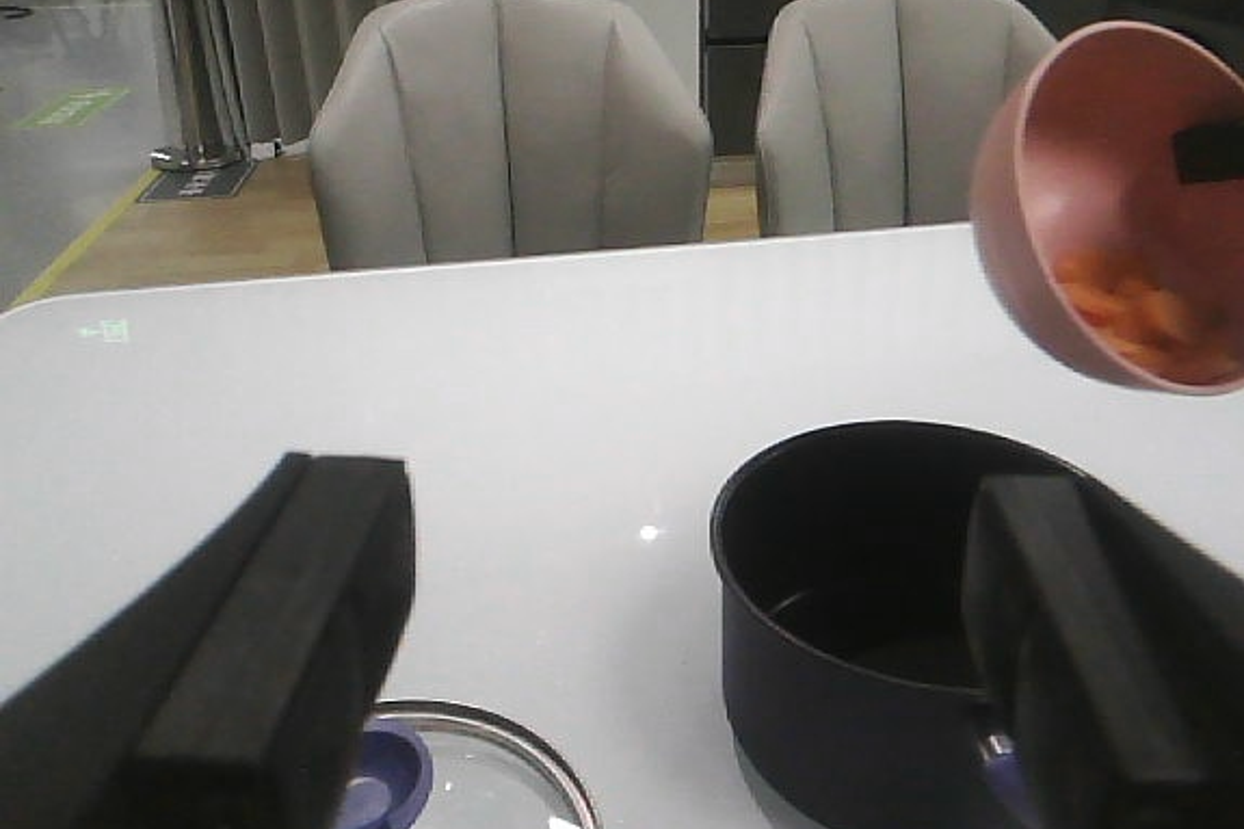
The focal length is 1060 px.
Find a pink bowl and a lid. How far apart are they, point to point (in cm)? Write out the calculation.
Pink bowl: at (1074, 174), depth ≈ 41.8 cm
Lid: at (507, 795), depth ≈ 40.7 cm
Gap across the image ≈ 32.4 cm
Depth gap = 41.8 - 40.7 = 1.1 cm
Straight-line distance = √(gap across the image² + depth gap²) = √(32.4² + 1.1²) = 32.4 cm
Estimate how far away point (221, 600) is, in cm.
7.8
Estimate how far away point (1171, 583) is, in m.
0.082
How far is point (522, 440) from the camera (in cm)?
64.8
